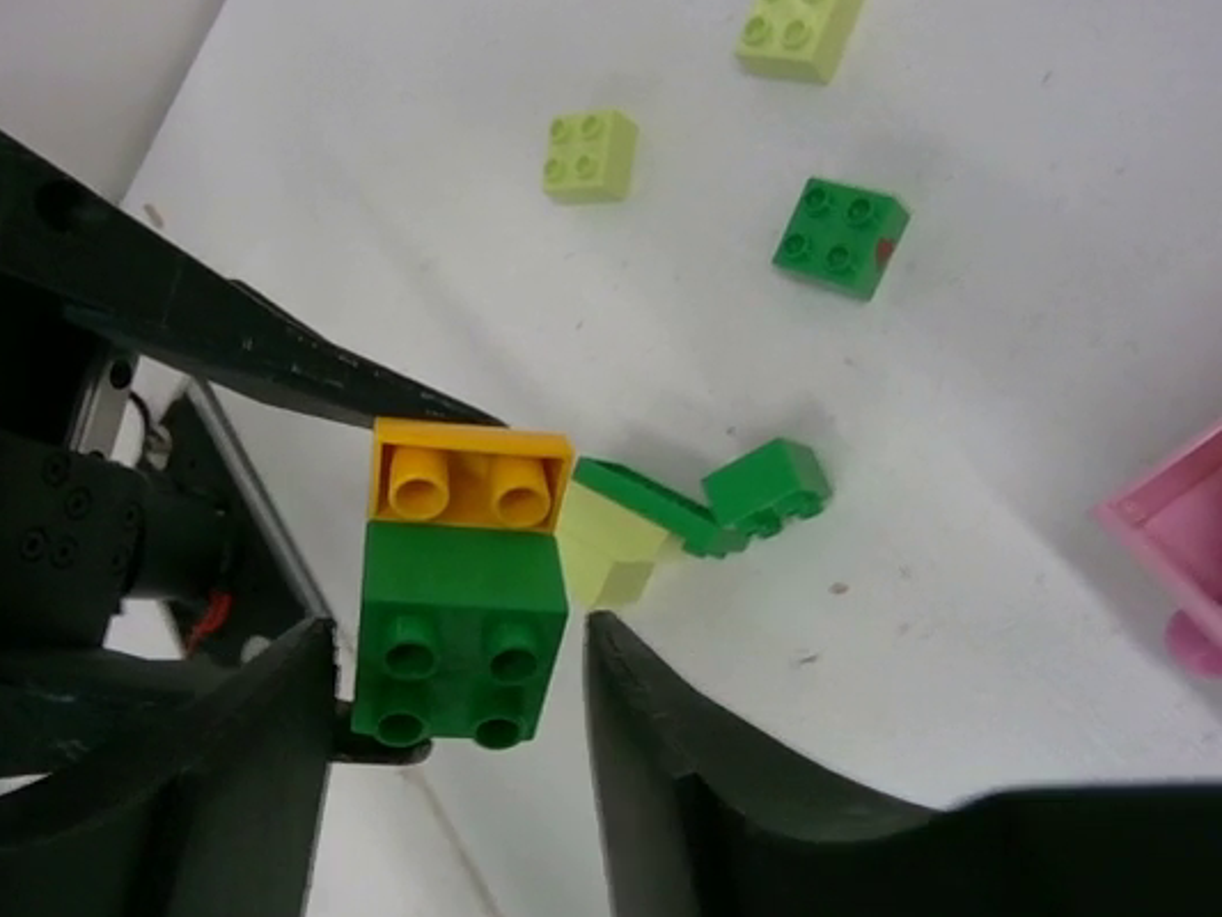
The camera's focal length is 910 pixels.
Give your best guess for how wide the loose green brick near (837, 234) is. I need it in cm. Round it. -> 3
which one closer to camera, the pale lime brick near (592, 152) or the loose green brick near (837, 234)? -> loose green brick
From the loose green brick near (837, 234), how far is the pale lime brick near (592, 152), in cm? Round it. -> 11
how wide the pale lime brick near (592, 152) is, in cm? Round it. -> 4
